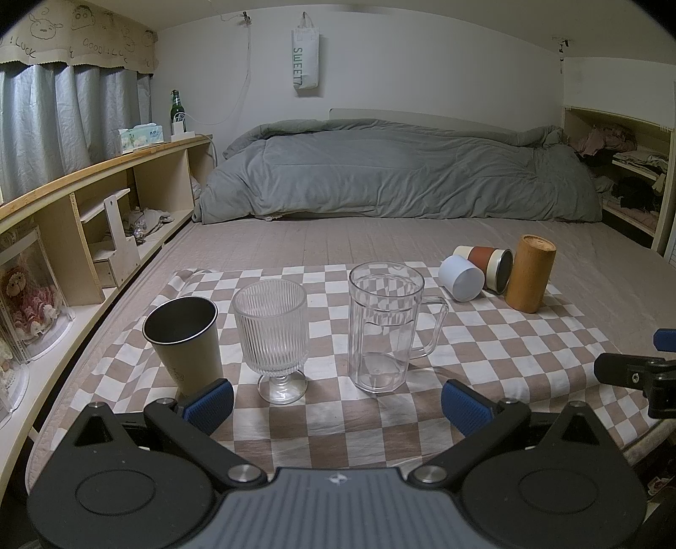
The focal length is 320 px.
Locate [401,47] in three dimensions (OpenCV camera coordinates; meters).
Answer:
(0.303, -1.235, 1.087)

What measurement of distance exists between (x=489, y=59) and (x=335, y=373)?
1741 millimetres

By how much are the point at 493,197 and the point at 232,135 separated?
3.927ft

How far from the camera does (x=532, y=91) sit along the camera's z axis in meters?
1.189

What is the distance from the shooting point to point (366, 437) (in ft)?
1.036

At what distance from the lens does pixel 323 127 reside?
1224 mm

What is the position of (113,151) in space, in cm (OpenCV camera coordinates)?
(-87.4, -61.2, 88.4)

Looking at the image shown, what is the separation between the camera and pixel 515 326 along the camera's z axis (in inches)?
17.37

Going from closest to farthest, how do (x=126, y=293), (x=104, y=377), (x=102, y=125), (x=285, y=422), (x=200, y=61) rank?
(x=285, y=422)
(x=104, y=377)
(x=126, y=293)
(x=102, y=125)
(x=200, y=61)

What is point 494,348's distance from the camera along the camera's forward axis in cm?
40.4

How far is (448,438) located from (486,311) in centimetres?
24.4

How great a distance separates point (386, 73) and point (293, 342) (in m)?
1.456

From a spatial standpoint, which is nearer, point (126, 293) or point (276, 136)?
point (126, 293)

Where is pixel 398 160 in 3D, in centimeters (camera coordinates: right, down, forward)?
(24.0, -58.5, 113.5)

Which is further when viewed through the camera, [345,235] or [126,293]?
[345,235]

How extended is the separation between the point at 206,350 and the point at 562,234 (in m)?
1.337

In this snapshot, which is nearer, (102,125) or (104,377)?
(104,377)

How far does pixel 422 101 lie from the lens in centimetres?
125.6

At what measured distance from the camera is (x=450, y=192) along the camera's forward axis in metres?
1.135

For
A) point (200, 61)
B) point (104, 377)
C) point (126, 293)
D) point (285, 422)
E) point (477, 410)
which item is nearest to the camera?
point (477, 410)

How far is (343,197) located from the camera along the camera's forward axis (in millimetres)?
1083

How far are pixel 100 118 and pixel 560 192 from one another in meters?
1.997

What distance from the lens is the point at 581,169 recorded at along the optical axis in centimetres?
117.8
